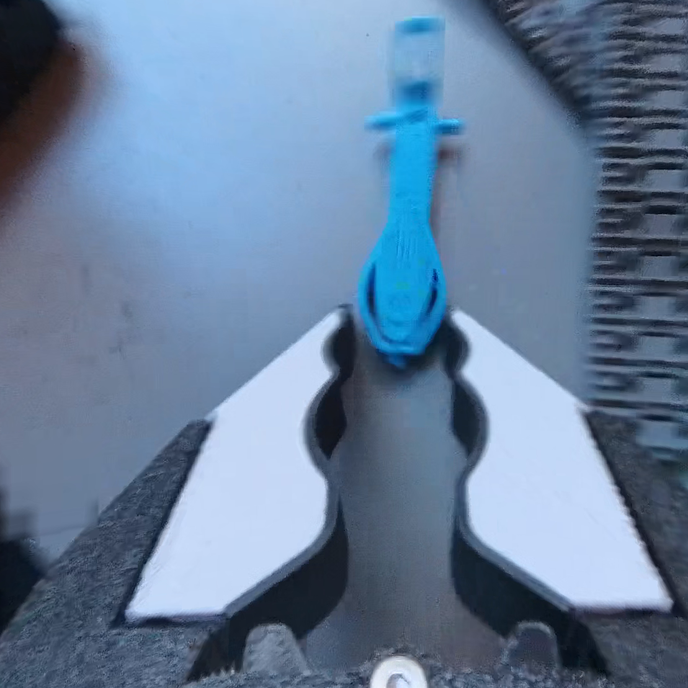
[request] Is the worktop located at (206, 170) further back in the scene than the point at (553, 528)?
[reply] yes
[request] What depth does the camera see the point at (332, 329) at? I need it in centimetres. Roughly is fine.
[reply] The depth is 12 centimetres.
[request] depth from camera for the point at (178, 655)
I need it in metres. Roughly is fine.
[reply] The depth is 0.06 metres.
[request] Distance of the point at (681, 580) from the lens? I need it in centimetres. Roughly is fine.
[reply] Looks like 6 centimetres.
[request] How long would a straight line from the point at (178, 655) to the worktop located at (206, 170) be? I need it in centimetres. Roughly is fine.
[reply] Around 15 centimetres, point to point.
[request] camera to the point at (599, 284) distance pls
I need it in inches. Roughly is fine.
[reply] About 6 inches.
